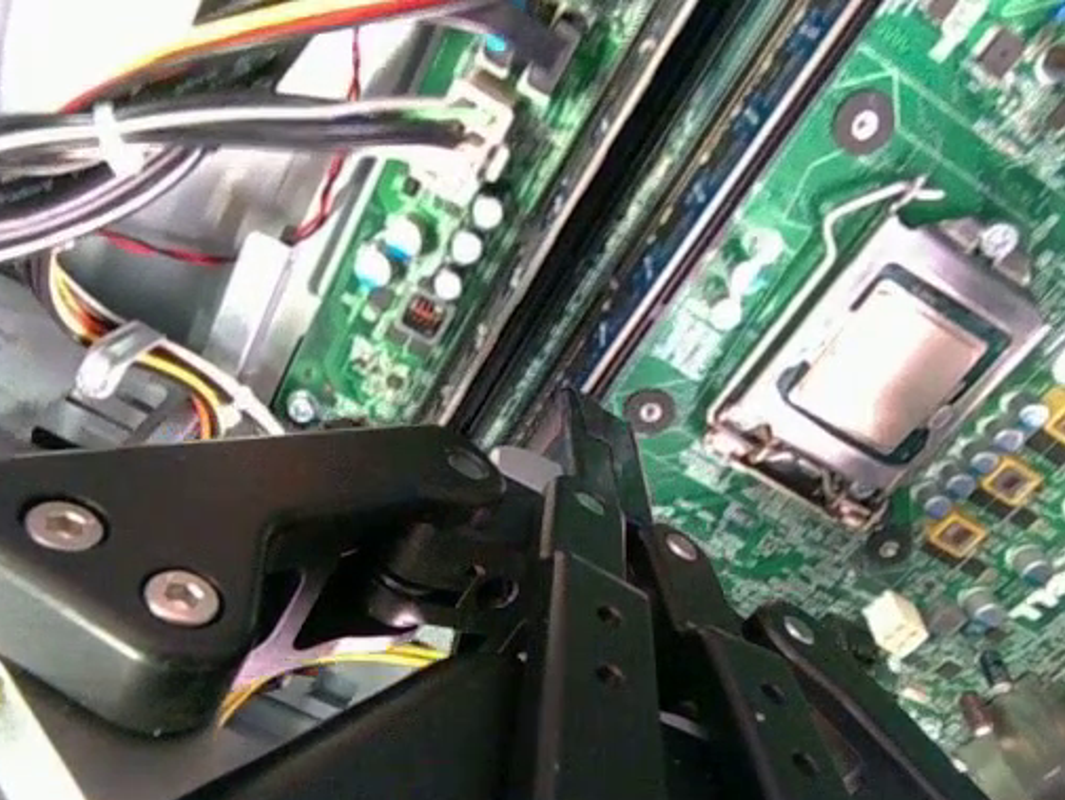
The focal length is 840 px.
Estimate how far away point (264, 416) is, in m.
0.198
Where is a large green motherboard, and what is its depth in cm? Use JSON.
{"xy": [907, 400], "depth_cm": 18.9}
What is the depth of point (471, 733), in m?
0.080
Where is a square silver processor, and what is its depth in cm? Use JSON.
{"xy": [869, 368], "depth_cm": 18.6}
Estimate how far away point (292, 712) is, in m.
0.280
